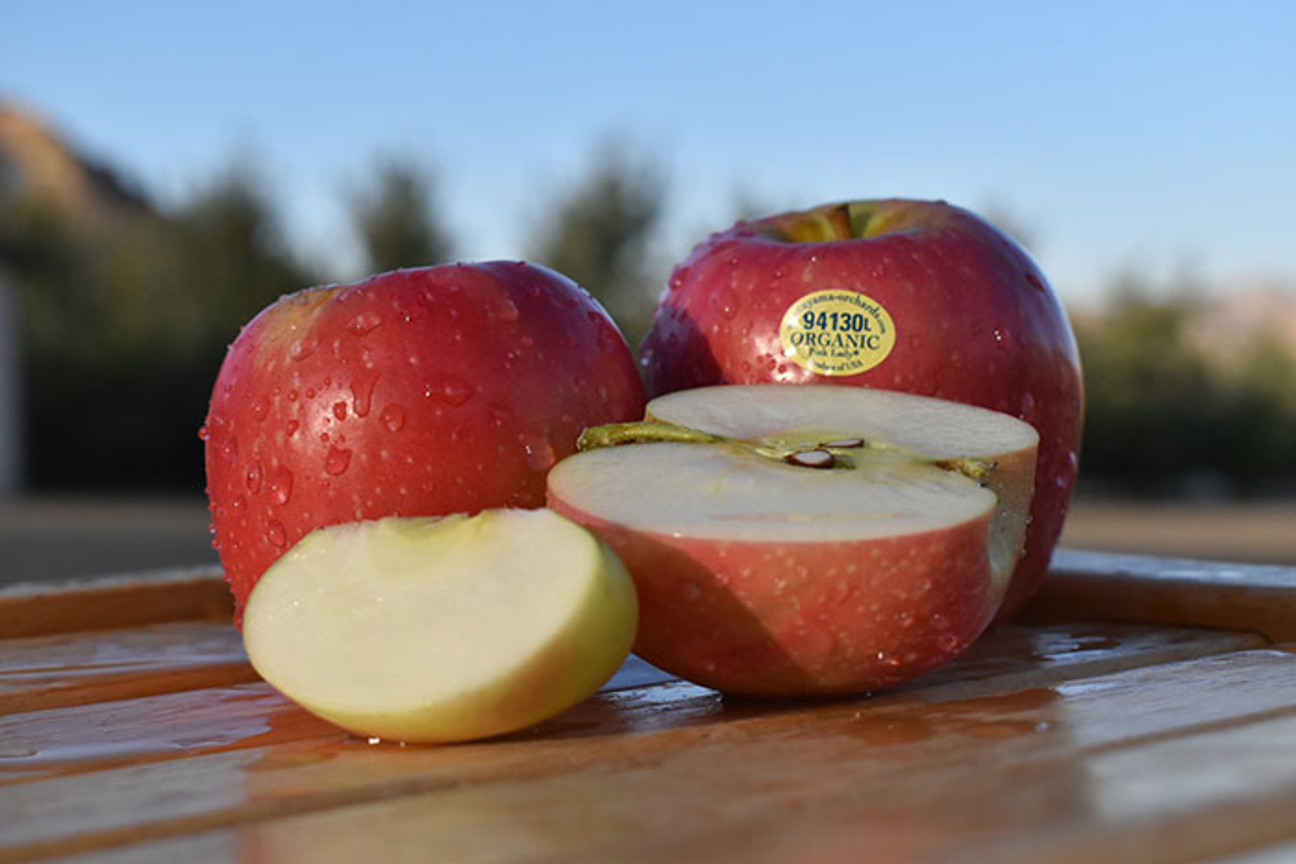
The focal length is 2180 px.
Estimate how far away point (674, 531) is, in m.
0.331
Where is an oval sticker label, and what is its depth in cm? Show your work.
Location: (837, 332)
Edge pixels: (780, 332), (895, 333)
Span in the image = sqrt((895 - 780)^2 + (333 - 332)^2) = 115 px
True span ≈ 2.1 cm
Distance = focal length * true span / span in the image = 2180 * 2.1 / 115 = 39.8 cm
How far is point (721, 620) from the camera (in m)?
0.338
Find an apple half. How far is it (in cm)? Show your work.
Location: (808, 530)
Edge pixels: (548, 504), (1022, 533)
Span in the image = sqrt((1022 - 548)^2 + (533 - 504)^2) = 475 px
True span ≈ 7.4 cm
Distance = focal length * true span / span in the image = 2180 * 7.4 / 475 = 34.0 cm
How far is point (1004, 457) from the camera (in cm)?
35.2
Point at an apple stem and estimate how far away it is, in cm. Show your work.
Location: (641, 435)
Edge pixels: (576, 439), (726, 439)
Span in the image = 726 - 576 = 150 px
True span ≈ 2.5 cm
Distance = focal length * true span / span in the image = 2180 * 2.5 / 150 = 36.3 cm
